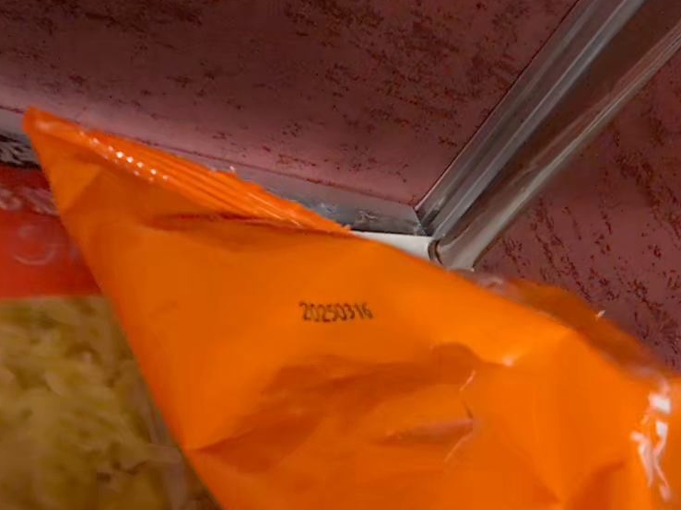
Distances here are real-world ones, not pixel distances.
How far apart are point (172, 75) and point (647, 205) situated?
31.2 centimetres

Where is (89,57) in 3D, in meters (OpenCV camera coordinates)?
(-0.124, -0.094, 0.389)

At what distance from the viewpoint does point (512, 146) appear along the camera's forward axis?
496 millimetres

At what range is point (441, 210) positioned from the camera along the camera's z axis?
1.810ft

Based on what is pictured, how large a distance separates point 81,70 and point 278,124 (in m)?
0.11

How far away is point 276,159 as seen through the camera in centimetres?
48.1

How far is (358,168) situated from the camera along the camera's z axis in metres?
0.51

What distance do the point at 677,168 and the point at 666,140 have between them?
0.072ft

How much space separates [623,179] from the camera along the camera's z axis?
43.3 cm

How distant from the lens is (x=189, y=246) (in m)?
0.13

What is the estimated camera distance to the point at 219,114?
1.438 ft

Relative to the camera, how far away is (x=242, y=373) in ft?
0.37

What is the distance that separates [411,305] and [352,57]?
1.083 ft

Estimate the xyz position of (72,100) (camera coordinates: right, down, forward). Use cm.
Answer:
(-14.0, -7.5, 40.7)

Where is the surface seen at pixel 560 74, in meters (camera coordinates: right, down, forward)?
(0.165, -0.125, 0.457)

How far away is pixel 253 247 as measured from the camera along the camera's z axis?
128 mm
